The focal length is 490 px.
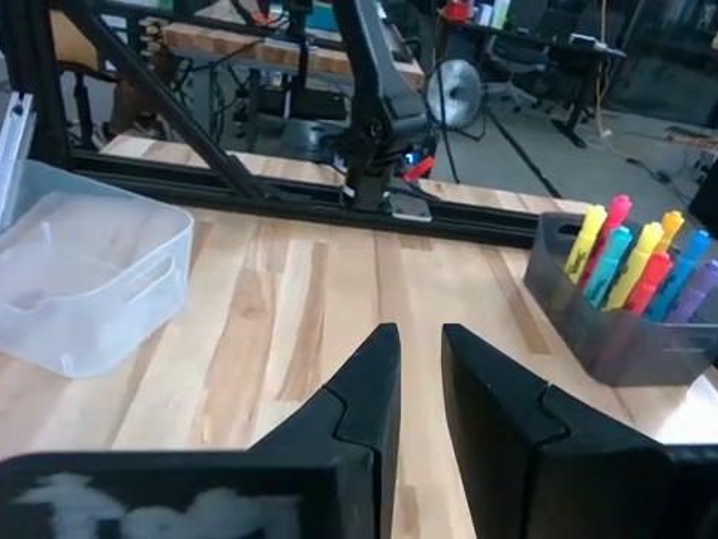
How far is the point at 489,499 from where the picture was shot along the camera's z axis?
76 mm

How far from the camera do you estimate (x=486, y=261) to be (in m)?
0.592

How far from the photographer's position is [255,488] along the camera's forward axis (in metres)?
0.036

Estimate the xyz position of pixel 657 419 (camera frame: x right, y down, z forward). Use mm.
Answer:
(260, 131, 408)

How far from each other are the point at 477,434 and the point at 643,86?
549.9 cm

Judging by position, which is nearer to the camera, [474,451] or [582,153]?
[474,451]

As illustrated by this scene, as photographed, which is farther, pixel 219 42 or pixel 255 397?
pixel 219 42

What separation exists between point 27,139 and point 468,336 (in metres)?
0.570

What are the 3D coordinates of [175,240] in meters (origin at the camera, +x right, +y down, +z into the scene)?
(-0.143, -0.023, 0.388)

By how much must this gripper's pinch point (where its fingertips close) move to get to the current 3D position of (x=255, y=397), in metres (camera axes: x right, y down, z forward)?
(-0.093, 0.078, 0.260)

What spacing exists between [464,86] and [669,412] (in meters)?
3.448

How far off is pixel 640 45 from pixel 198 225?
16.721 feet

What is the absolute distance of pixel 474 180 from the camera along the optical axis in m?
3.113

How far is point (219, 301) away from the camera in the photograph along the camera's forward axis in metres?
0.453

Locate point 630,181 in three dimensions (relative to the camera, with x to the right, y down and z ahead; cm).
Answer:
(205.7, -66.3, 356.1)

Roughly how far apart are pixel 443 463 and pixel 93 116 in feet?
7.792

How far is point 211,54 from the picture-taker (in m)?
1.453

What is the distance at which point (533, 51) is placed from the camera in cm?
415.7

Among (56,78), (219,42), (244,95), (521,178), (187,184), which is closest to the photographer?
(56,78)

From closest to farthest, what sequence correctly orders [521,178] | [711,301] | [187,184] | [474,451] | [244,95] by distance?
[474,451] < [711,301] < [187,184] < [244,95] < [521,178]

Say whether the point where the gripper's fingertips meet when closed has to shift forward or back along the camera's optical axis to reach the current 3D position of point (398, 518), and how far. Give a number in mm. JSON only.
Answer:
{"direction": "forward", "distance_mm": 196}

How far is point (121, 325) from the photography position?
0.364m

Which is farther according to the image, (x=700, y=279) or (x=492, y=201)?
(x=492, y=201)

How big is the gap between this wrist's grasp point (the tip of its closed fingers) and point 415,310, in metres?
0.382

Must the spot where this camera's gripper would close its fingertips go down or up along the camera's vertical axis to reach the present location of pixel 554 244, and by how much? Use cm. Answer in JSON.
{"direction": "up", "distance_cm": 4.5}

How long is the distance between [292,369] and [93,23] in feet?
1.261

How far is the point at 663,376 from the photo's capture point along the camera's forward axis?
434 mm
